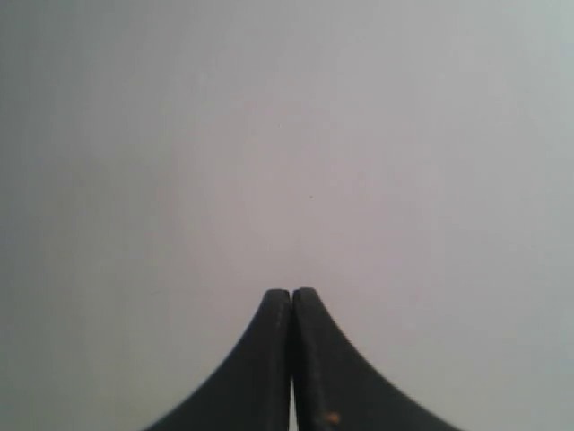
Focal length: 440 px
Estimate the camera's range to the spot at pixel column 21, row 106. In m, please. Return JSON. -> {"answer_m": 0.356}
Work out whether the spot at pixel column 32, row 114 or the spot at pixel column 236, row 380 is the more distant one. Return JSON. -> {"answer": "spot at pixel column 32, row 114"}
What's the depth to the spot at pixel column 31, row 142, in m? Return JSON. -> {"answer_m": 0.356}
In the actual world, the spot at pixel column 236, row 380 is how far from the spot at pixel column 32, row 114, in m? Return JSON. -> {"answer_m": 0.357}
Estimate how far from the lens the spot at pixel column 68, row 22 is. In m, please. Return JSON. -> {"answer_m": 0.357}
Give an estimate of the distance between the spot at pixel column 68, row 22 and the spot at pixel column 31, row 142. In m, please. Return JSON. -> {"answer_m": 0.100}
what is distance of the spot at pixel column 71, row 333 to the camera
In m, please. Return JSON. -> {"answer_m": 0.353}
